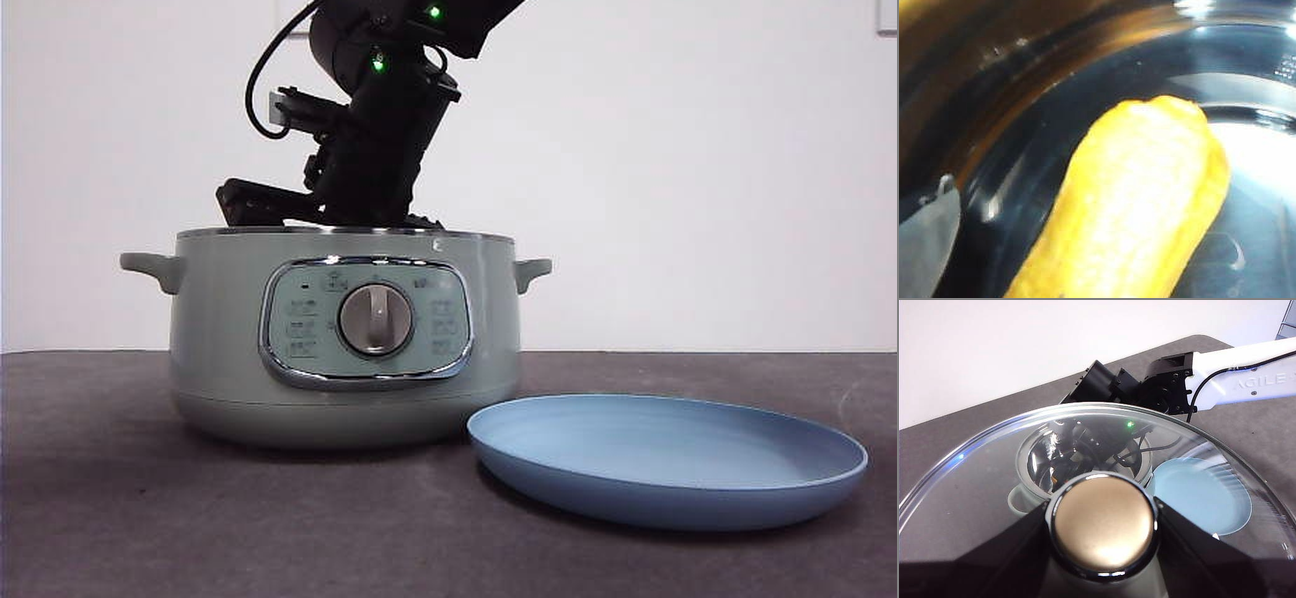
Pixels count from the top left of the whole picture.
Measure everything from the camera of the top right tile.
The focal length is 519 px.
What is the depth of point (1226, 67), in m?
0.180
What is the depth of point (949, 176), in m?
0.144
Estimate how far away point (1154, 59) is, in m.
0.175
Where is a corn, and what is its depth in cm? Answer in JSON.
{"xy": [1117, 243], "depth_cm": 12.6}
